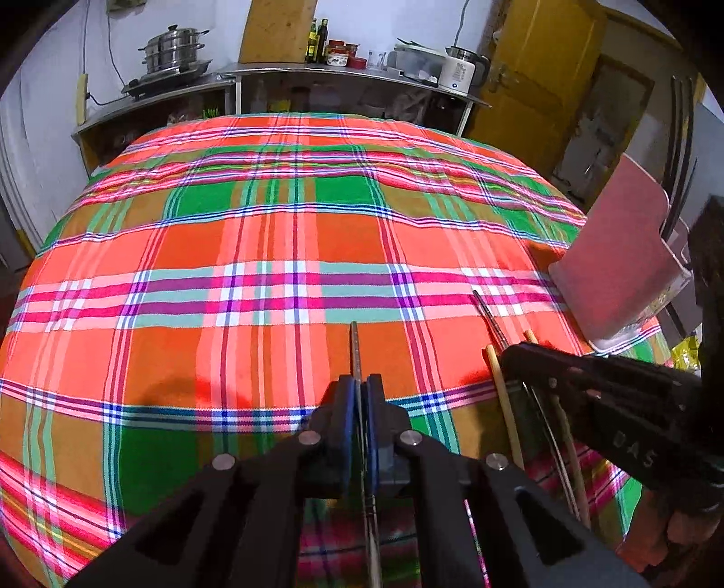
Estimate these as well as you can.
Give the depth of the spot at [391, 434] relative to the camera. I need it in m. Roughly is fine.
Somewhere near 0.08 m.
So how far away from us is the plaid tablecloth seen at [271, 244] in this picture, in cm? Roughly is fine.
Its depth is about 16 cm.
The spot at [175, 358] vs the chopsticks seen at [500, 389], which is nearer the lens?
It looks like the spot at [175, 358] is nearer.
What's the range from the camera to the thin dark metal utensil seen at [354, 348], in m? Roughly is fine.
0.13 m.
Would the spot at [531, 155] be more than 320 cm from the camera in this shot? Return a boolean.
False
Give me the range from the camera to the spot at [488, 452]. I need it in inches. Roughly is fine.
It's 5 in away.
